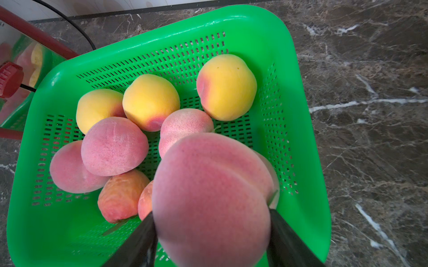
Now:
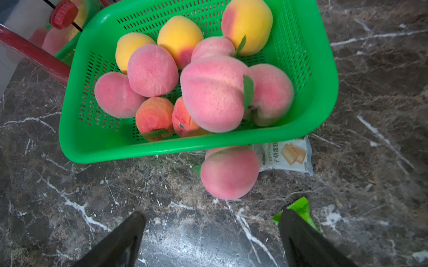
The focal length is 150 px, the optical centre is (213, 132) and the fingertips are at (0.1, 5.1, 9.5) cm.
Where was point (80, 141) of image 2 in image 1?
[32, 240]
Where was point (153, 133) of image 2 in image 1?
[118, 223]
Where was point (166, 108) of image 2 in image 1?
[132, 193]
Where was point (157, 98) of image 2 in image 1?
[122, 179]
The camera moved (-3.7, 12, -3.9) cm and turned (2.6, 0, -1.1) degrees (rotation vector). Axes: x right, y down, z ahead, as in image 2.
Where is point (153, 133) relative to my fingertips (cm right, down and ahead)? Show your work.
In image 1: (118, 223)
Lens distortion: small
Without the rotation = (118, 223) rotated by (-2.6, 0, 1.1) degrees = (113, 231)
Shift in y = 231 − 133 = 98 px
Pixels from centre = 231 − 132 = 99 px
Depth = (focal length × move down − pixels from centre × move ahead) ÷ shift = (150 × 12 − 99 × (-3.9)) ÷ 98 = (1800 − (-386.1)) ÷ 98 = 2186.1 ÷ 98 = 22.3 cm
Right of the camera = (x − centre x) × depth ÷ focal length = (153 − 213) × 22.3 ÷ 150 = -8.9 cm
Down from the camera = (y − centre y) × depth ÷ focal length = (133 − 132) × 22.3 ÷ 150 = 0.1 cm
Offset = (right, down, depth) − fingertips = (-8.9, 0.1, 22.3) − (0.1, 5.1, 9.5) = (-9.0, -5.0, 12.8) cm
Between the fingers? no
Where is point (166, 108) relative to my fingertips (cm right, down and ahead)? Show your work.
In image 1: (132, 193)
Lens distortion: small
Without the rotation = (132, 193) rotated by (-2.6, 0, 1.1) degrees = (129, 199)
Shift in y = 199 − 108 = 91 px
Pixels from centre = 199 − 132 = 67 px
Depth = (focal length × move down − pixels from centre × move ahead) ÷ shift = (150 × 12 − 67 × (-3.9)) ÷ 91 = (1800 − (-261.3)) ÷ 91 = 2061.3 ÷ 91 = 22.7 cm
Right of the camera ≈ -7.0 cm
Down from the camera ≈ -3.4 cm
Offset = (right, down, depth) − fingertips = (-7.0, -3.4, 22.7) − (0.1, 5.1, 9.5) = (-7.1, -8.5, 13.2) cm
Between the fingers? no
